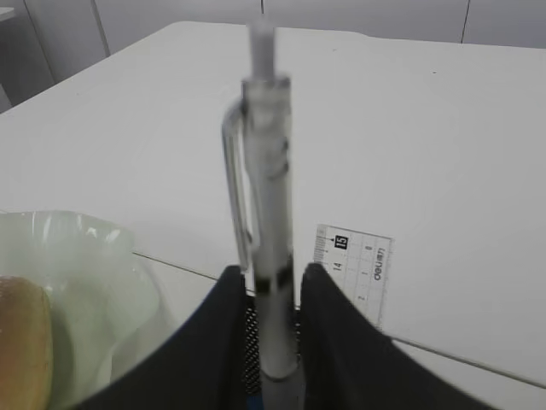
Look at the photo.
Of the spot at pixel (347, 275) and the spot at pixel (352, 143), which has the smaller depth?
the spot at pixel (347, 275)
Depth to the spot at pixel (531, 321), please. Answer in millimetres.
278 mm
How far away does the spot at pixel (358, 248) sit from the point where this was shot (millimetres)?
156 mm
Assess if the spot at pixel (159, 289) is at a larger distance from the camera than the spot at pixel (314, 126). (yes/no)
no
Give me the range from the camera to the spot at pixel (365, 274). Answer in millimetres.
156 mm
I want to know how far the spot at pixel (347, 275) is from the spot at pixel (314, 126). Answer in millimetres.
375 mm
